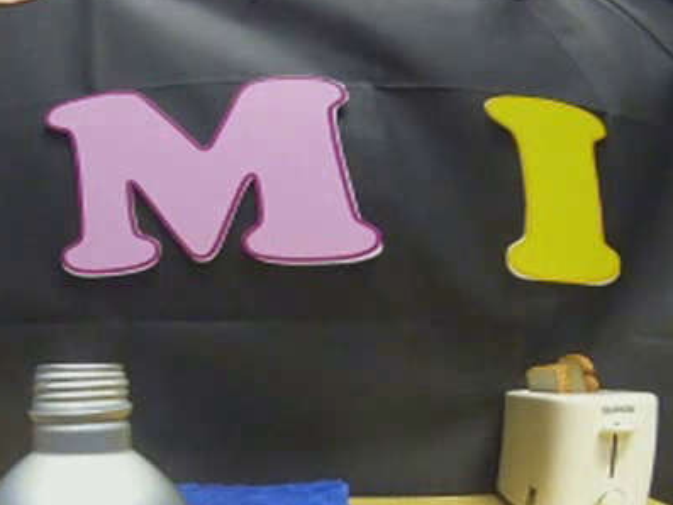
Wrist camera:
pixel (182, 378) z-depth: 54.1 cm
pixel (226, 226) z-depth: 56.6 cm
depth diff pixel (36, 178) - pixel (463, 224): -10.4 cm
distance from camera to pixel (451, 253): 63.2 cm
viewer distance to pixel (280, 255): 57.5 cm
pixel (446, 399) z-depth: 60.4 cm
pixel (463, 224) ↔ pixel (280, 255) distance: 25.1 cm
